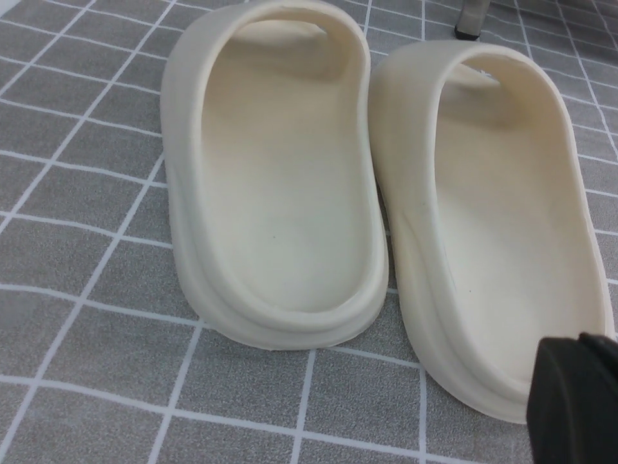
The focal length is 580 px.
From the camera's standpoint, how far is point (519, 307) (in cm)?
25.4

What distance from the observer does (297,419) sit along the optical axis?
21.8 cm

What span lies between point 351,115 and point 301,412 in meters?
0.150

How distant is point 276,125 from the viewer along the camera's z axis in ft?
1.003

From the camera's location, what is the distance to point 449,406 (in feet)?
0.762

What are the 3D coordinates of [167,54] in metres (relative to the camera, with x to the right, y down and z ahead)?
(-0.091, -0.114, 0.385)

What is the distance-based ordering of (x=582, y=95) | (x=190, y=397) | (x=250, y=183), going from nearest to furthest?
(x=190, y=397) → (x=250, y=183) → (x=582, y=95)

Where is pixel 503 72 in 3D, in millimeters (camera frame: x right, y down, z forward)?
(97, -80, 286)

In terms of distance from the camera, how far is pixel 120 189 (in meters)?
0.288

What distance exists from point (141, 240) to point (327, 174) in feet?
0.301

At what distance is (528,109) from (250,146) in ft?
0.472

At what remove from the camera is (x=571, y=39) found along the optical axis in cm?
53.9

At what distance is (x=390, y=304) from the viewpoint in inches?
10.43

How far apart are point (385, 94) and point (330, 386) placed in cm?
14.6

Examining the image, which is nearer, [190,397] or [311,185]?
[190,397]

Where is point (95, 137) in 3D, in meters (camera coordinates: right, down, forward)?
(-0.111, -0.049, 0.313)

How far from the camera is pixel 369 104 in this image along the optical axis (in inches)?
11.93

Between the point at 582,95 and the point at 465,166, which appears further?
the point at 582,95

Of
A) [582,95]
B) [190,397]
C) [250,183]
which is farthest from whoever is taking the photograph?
[582,95]

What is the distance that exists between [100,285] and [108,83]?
0.154 metres

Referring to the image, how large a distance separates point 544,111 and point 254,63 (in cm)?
15.1

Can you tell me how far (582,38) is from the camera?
21.45 inches
